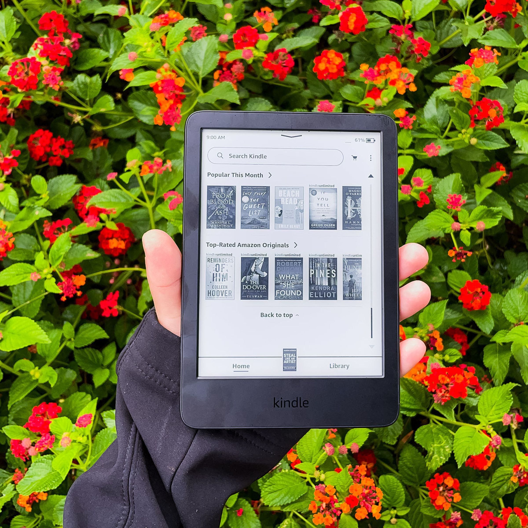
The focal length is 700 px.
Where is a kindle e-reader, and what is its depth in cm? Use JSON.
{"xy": [289, 269], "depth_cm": 35.1}
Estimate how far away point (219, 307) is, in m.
0.350
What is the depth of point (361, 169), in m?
0.354
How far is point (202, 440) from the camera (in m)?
0.341
